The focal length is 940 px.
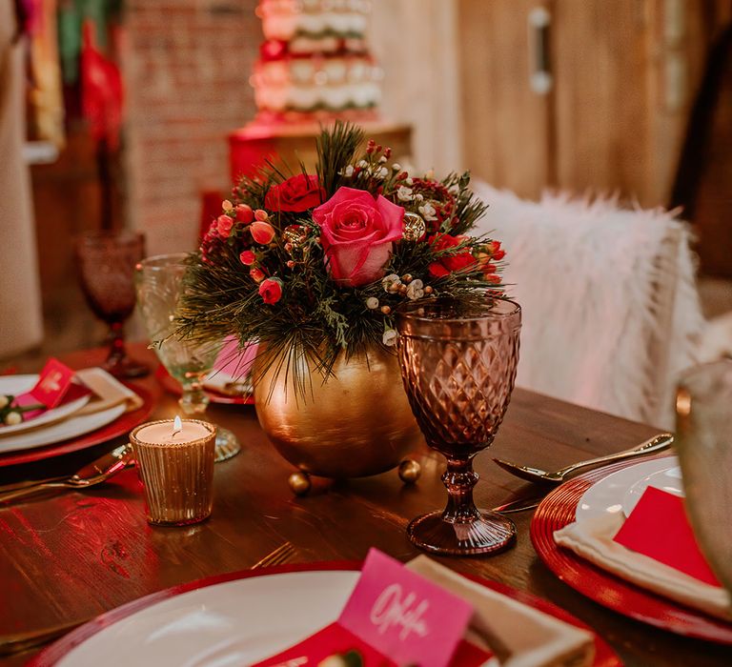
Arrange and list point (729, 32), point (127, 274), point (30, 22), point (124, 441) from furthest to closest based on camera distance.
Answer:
point (729, 32) > point (30, 22) > point (127, 274) > point (124, 441)

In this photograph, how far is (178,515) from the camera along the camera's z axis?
2.71 ft

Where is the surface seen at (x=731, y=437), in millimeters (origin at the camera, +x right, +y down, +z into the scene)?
(178, 51, 458)

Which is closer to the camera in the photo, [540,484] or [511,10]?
[540,484]

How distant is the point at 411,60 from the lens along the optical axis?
4.28m

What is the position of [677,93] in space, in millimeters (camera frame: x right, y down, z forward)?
(1324, -1020, 4000)

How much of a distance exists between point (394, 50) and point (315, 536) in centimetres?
381

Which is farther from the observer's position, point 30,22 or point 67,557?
point 30,22

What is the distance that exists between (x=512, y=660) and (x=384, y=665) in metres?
0.08

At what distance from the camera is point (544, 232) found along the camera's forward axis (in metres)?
1.59

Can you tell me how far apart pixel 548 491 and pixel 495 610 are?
0.33 m

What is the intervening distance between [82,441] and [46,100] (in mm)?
3223

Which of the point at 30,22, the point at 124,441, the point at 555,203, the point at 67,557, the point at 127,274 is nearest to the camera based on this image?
the point at 67,557

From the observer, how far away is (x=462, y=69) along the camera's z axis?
14.2ft

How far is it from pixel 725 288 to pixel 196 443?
3.02 meters

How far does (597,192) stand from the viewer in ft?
13.8

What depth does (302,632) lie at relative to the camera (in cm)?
60

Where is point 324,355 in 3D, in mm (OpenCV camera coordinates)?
(-37, 20, 828)

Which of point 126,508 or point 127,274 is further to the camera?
point 127,274

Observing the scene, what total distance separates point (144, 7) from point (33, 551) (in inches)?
140

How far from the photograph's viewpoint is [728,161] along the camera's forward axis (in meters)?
3.84

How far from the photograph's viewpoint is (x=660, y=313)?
152 cm

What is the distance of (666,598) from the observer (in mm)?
628
